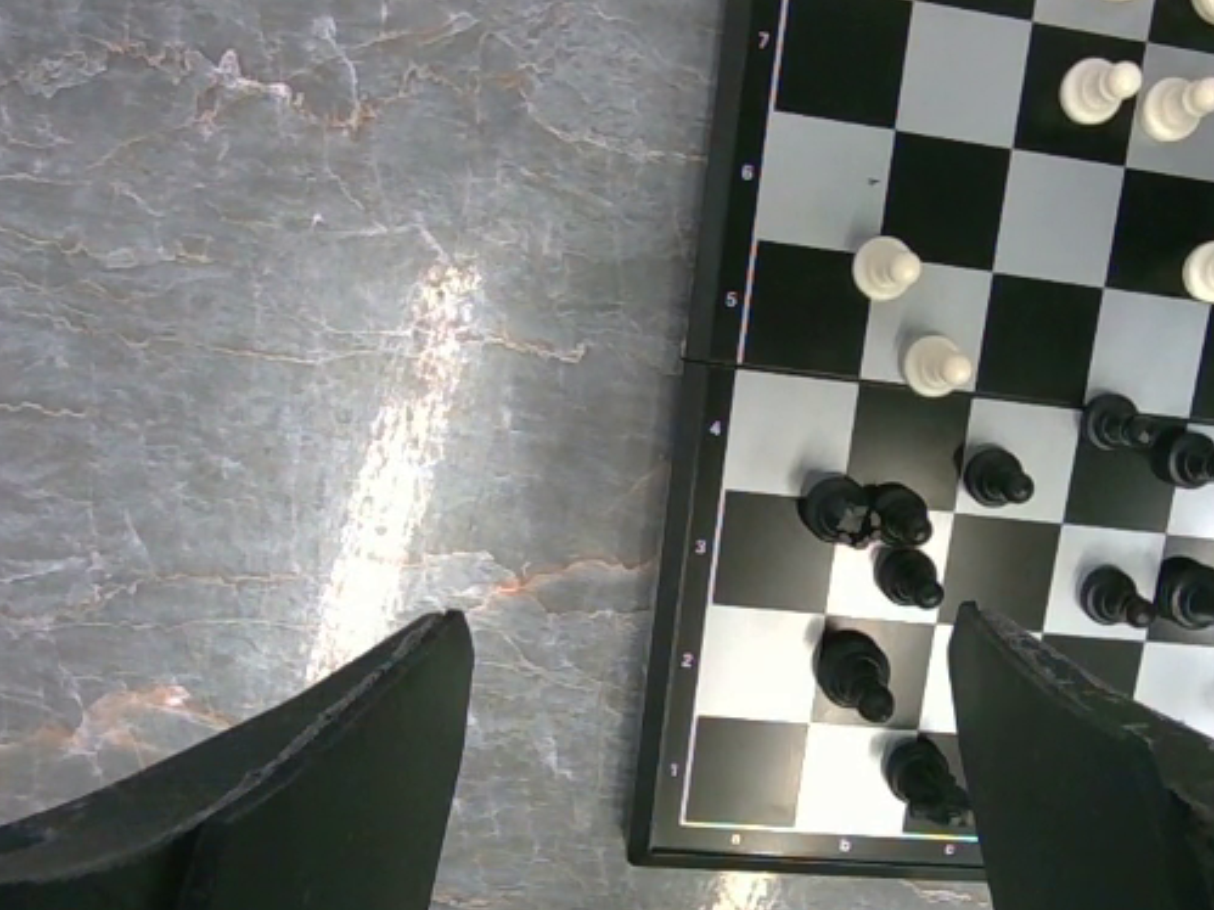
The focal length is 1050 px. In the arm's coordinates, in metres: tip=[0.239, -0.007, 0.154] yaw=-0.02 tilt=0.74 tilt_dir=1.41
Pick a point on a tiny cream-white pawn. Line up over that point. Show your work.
Tiny cream-white pawn: pixel (937, 371)
Where the gripper would land: (646, 490)
Offset right in the picture ~ 0.073 m
Offset up in the picture ~ 0.033 m
Picture right, in the arm's axes = (cos(yaw), sin(yaw)) = (cos(-0.02), sin(-0.02)) = (1.000, -0.020)
Picture up, in the arm's axes = (-sin(yaw), cos(yaw)) = (0.020, 1.000)
Move = offset right * picture right + offset up * picture up = 0.073 * (1.000, -0.020) + 0.033 * (0.020, 1.000) = (0.074, 0.032) m
Goal = tip + move = (0.239, -0.007) + (0.074, 0.032) = (0.313, 0.025) m
Length of the move = sqrt(0.074**2 + 0.032**2) = 0.081 m
Lined up before moving (within 0.02 m)? 0.081 >= 0.02, so no
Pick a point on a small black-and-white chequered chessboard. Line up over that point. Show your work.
Small black-and-white chequered chessboard: pixel (896, 132)
Where the gripper would land: (646, 490)
Offset right in the picture ~ 0.063 m
Offset up in the picture ~ 0.093 m
Picture right, in the arm's axes = (cos(yaw), sin(yaw)) = (cos(-0.02), sin(-0.02)) = (1.000, -0.020)
Picture up, in the arm's axes = (-sin(yaw), cos(yaw)) = (0.020, 1.000)
Move = offset right * picture right + offset up * picture up = 0.063 * (1.000, -0.020) + 0.093 * (0.020, 1.000) = (0.065, 0.092) m
Goal = tip + move = (0.239, -0.007) + (0.065, 0.092) = (0.304, 0.085) m
Length of the move = sqrt(0.065**2 + 0.092**2) = 0.113 m
Lined up before moving (within 0.02 m)? 0.113 >= 0.02, so no
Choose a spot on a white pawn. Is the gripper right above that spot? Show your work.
White pawn: pixel (1103, 83)
Where the gripper would land: (646, 490)
Offset right in the picture ~ 0.114 m
Offset up in the picture ~ 0.105 m
Picture right, in the arm's axes = (cos(yaw), sin(yaw)) = (cos(-0.02), sin(-0.02)) = (1.000, -0.020)
Picture up, in the arm's axes = (-sin(yaw), cos(yaw)) = (0.020, 1.000)
Move = offset right * picture right + offset up * picture up = 0.114 * (1.000, -0.020) + 0.105 * (0.020, 1.000) = (0.116, 0.103) m
Goal = tip + move = (0.239, -0.007) + (0.116, 0.103) = (0.355, 0.096) m
Length of the move = sqrt(0.116**2 + 0.103**2) = 0.155 m
Lined up (within 0.02 m)? 0.155 >= 0.02, so no
